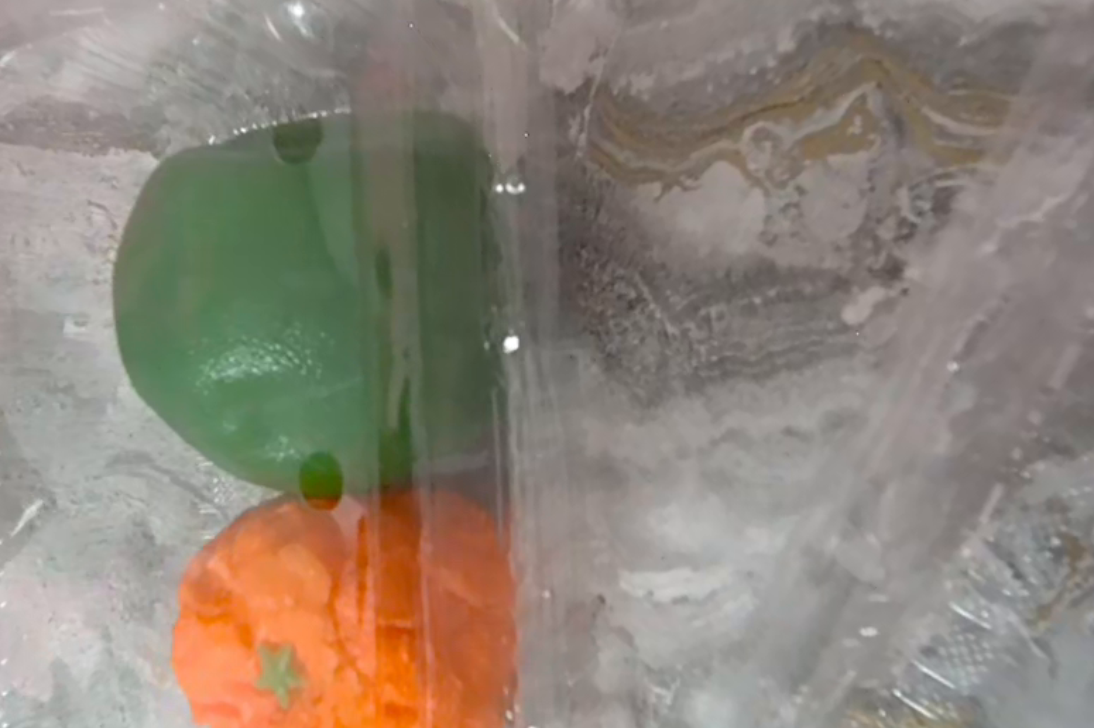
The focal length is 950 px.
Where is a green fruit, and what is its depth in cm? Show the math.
Position in the image: (309, 267)
Edge pixels: (292, 123), (324, 500)
Apparent span = √((324 - 292)² + (500 - 123)²) = 378 px
Actual span ≈ 6.1 cm
Depth = focal length · actual span / apparent span = 950 · 6.1 / 378 = 15.3 cm
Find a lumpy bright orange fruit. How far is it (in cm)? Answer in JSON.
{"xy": [347, 642], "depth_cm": 15.7}
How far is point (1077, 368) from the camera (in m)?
0.149
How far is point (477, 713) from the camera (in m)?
0.167
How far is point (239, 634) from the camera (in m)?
0.166
